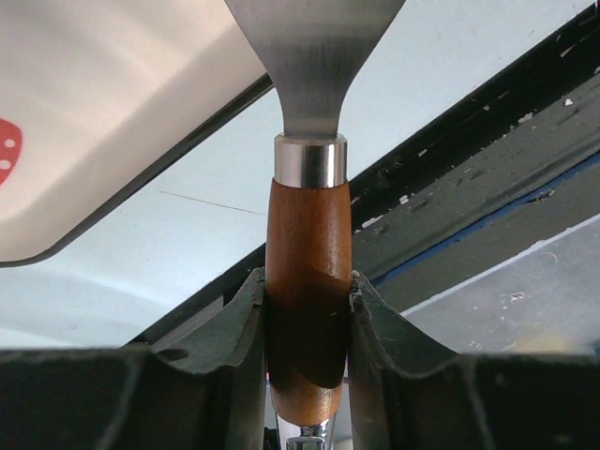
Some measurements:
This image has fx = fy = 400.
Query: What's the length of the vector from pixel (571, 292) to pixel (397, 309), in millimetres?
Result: 166 mm
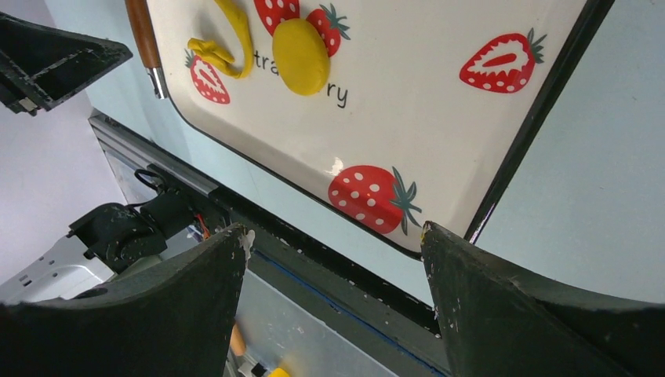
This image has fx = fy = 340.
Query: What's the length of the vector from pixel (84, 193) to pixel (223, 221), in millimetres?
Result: 433 mm
